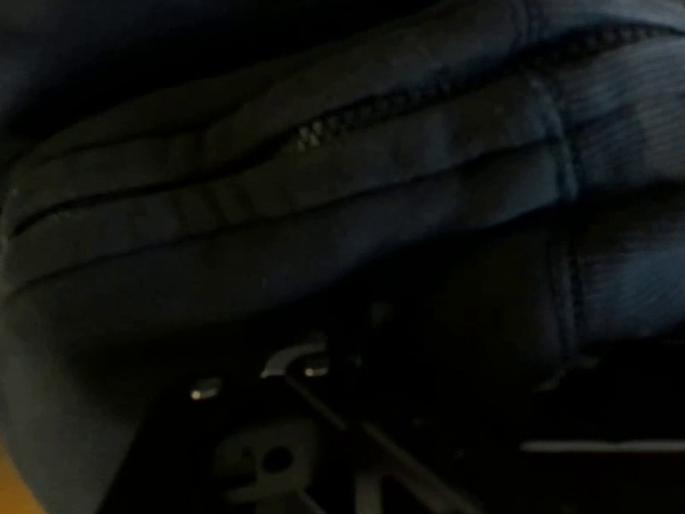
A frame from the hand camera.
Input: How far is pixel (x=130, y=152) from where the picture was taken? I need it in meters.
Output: 0.136 m.
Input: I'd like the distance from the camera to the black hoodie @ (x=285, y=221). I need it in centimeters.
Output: 12.9 cm.
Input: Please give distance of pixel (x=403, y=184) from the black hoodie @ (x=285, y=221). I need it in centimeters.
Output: 2.5 cm.
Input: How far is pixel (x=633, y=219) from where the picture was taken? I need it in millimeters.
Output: 122 mm.
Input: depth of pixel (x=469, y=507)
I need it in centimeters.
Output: 7.5 cm.
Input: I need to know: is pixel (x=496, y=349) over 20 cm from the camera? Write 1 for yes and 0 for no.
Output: 0
